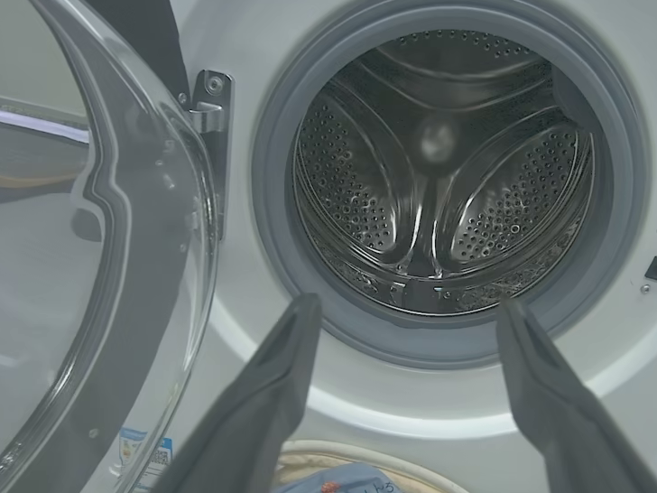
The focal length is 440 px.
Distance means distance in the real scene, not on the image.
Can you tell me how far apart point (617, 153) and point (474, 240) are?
339 millimetres

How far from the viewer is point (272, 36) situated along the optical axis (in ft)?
1.047

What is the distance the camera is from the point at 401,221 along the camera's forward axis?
0.647 metres

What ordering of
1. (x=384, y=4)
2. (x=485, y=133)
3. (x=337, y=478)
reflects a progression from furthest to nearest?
(x=485, y=133) → (x=337, y=478) → (x=384, y=4)

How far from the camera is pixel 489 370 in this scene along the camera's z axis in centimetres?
40.4

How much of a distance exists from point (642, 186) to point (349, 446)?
0.354 m

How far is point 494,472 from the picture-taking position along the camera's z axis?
16.77 inches

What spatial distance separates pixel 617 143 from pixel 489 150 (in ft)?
0.969

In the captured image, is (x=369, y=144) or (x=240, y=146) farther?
(x=369, y=144)

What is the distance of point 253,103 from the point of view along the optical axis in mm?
341

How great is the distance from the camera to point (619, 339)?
356 mm

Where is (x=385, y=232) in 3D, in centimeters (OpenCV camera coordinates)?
(8.3, -2.0, 65.4)

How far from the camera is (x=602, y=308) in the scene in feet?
1.152

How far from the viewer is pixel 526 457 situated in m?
0.409

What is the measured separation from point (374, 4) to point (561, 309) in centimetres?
28.2

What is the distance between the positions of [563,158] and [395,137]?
0.757 ft

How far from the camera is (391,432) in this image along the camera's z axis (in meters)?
0.431

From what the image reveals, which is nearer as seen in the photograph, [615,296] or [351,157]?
[615,296]

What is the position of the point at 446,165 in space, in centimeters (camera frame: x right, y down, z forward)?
(16.1, -11.2, 60.3)

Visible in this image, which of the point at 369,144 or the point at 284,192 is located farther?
the point at 369,144

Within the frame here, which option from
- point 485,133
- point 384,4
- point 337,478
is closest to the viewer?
point 384,4

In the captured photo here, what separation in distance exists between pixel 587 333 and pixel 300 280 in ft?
0.859

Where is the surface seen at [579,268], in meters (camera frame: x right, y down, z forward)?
(0.212, 0.019, 0.348)
